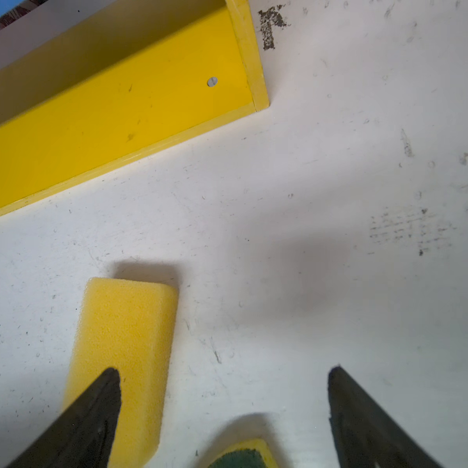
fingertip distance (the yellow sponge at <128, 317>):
4.7 inches.
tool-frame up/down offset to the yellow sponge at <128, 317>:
Down by 2.0 inches.
